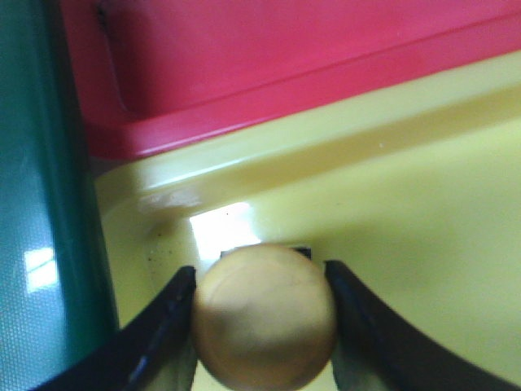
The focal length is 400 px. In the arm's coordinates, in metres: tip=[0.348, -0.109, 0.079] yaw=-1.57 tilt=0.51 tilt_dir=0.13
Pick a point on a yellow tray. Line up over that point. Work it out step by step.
Yellow tray: at (395, 179)
Spot straight below the gripper: (268, 296)
Error right in the image: about 0.054 m
Error up in the image: about 0.043 m
Image right, in the arm's axes = (cos(yaw), sin(yaw)) = (cos(-1.57), sin(-1.57)) = (0.001, -1.000)
Image up, in the arm's axes = (-sin(yaw), cos(yaw)) = (1.000, 0.001)
Move = error right * image right + error up * image up = 0.054 * (0.001, -1.000) + 0.043 * (1.000, 0.001) = (0.043, -0.054) m
Goal = tip + move = (0.348, -0.109) + (0.043, -0.054) = (0.391, -0.163) m
Distance to move = sqrt(0.043^2 + (-0.054)^2) = 0.069 m
Lined up before moving (within 0.02 m)? 0.069 >= 0.02, so no
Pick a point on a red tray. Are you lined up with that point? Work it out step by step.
Red tray: at (172, 73)
Spot straight below the gripper: (268, 296)
Error right in the image: about -0.047 m
Error up in the image: about 0.098 m
Image right, in the arm's axes = (cos(yaw), sin(yaw)) = (cos(-1.57), sin(-1.57)) = (0.001, -1.000)
Image up, in the arm's axes = (-sin(yaw), cos(yaw)) = (1.000, 0.001)
Move = error right * image right + error up * image up = -0.047 * (0.001, -1.000) + 0.098 * (1.000, 0.001) = (0.098, 0.047) m
Goal = tip + move = (0.348, -0.109) + (0.098, 0.047) = (0.446, -0.062) m
Distance to move = sqrt(0.098^2 + 0.047^2) = 0.109 m
Lined up (within 0.02 m)? 0.109 >= 0.02, so no
